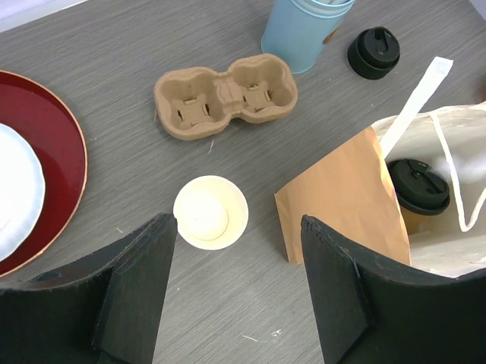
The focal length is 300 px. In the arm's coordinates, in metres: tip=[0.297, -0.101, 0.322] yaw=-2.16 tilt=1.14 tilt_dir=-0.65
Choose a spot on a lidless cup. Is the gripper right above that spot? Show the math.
Lidless cup: at (209, 222)
Going straight down, the gripper lands at: (213, 243)
Gap right in the picture ≈ 0.000 m
Gap up in the picture ≈ 0.035 m
Picture right, in the arm's axes = (cos(yaw), sin(yaw)) = (cos(-2.16), sin(-2.16)) = (-0.556, -0.831)
Picture up, in the arm's axes = (-sin(yaw), cos(yaw)) = (0.831, -0.556)
Move = gap right × picture right + gap up × picture up = 0.000 × (-0.556, -0.831) + 0.035 × (0.831, -0.556) = (0.029, -0.019) m
New position = tip + move = (0.297, -0.101) + (0.029, -0.019) = (0.326, -0.120) m
Distance to move = √(0.029² + (-0.019)²) = 0.035 m
Lined up (within 0.02 m)? 0.035 ≥ 0.02, so no
